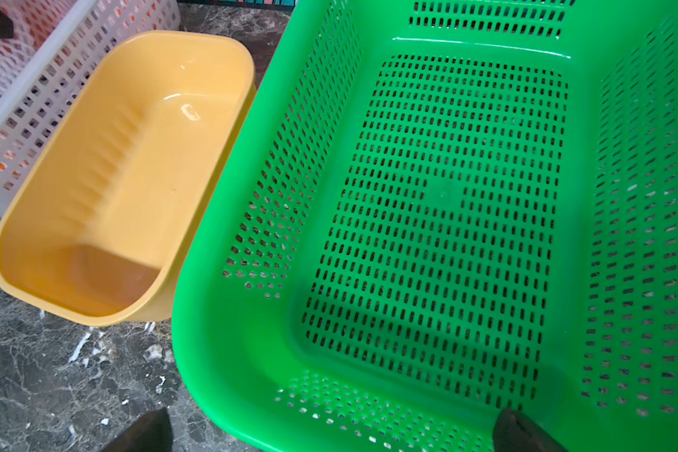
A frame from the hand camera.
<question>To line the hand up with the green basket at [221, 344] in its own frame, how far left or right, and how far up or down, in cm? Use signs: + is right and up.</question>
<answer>[-6.2, -4.3]</answer>
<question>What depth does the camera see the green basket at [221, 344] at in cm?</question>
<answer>18.3</answer>
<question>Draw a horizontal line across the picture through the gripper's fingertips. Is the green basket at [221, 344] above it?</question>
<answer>yes</answer>
